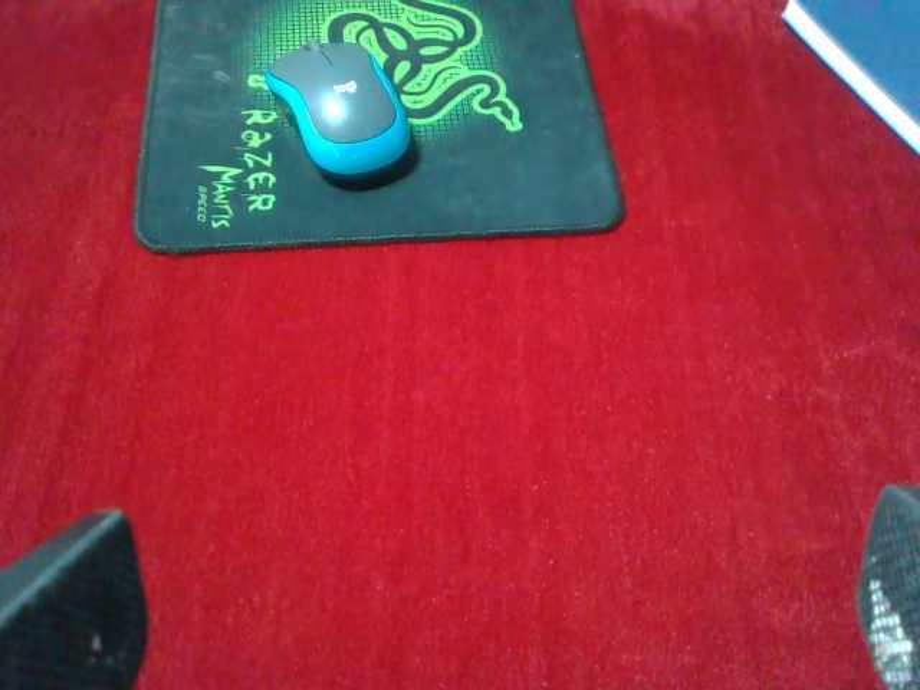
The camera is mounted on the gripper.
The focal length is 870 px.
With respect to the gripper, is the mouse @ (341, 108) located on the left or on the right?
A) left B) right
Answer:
A)
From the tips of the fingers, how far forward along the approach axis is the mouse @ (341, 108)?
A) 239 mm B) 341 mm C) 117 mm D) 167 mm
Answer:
B)
